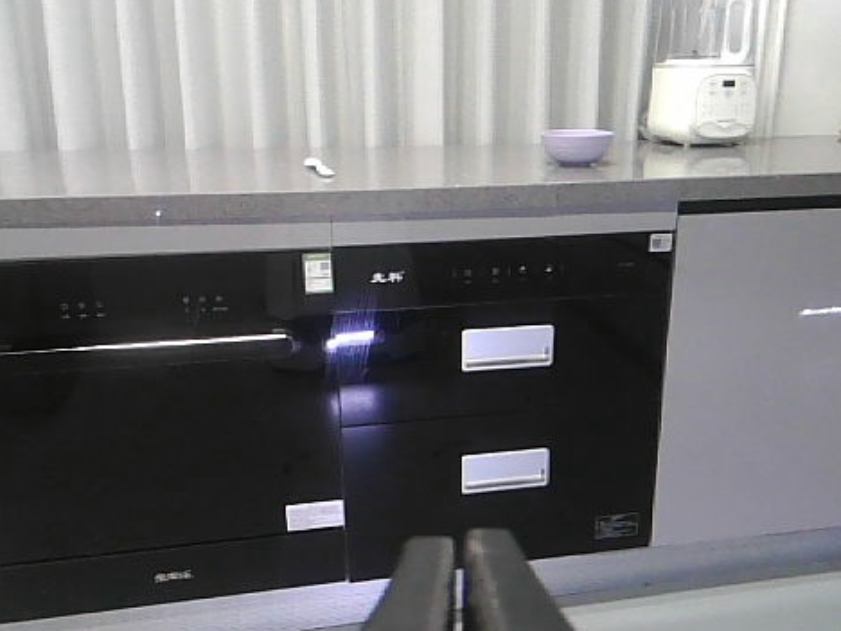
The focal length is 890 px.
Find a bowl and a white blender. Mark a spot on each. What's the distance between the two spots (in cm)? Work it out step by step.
Bowl: at (577, 146), depth ≈ 156.9 cm
White blender: at (716, 65), depth ≈ 185.8 cm
Difference across the image ≈ 40.4 cm
Depth difference = 185.8 − 156.9 = 28.9 cm
Distance = √(difference across the image² + depth difference²) = √(40.4² + 28.9²) = 49.7 cm
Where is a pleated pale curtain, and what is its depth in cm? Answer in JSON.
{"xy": [257, 56], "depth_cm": 184.5}
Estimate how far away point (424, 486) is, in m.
1.57
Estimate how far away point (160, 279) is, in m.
1.35
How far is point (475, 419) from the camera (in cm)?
154.4
